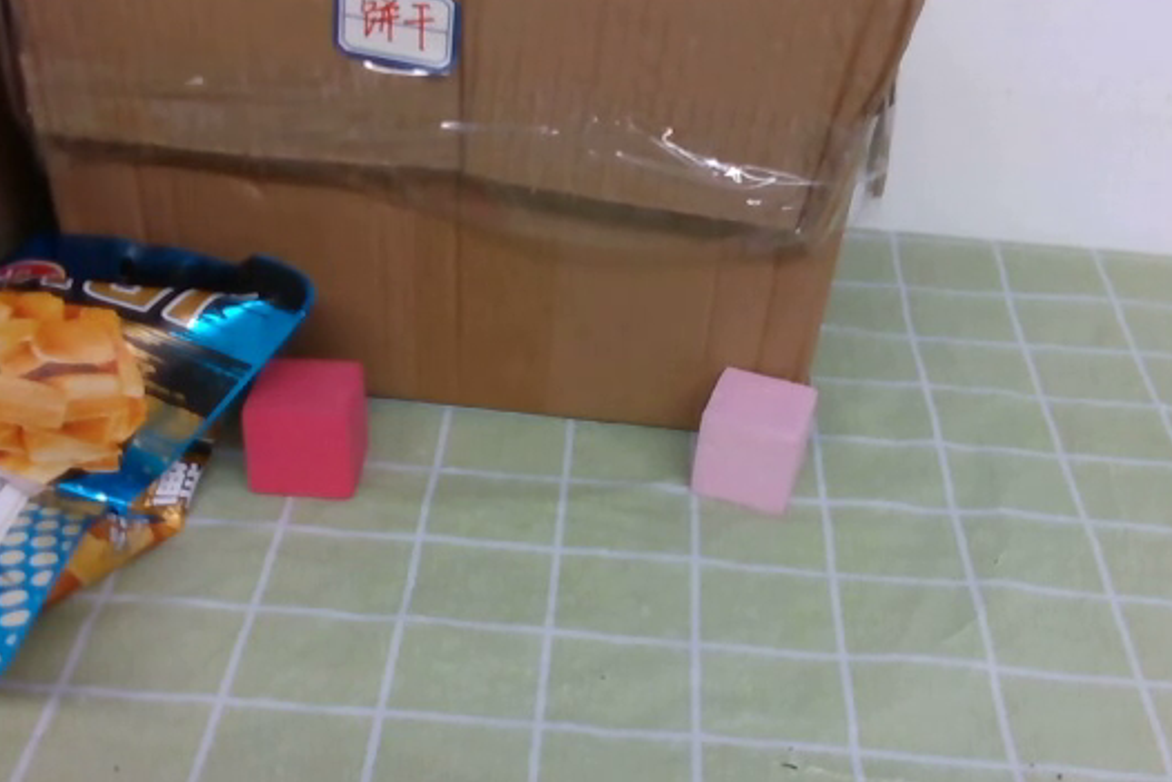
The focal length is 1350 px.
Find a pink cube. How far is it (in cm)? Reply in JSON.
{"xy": [751, 437], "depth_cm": 51.6}
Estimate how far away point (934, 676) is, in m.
0.468
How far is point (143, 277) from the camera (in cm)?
49.8
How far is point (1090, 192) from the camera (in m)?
0.703
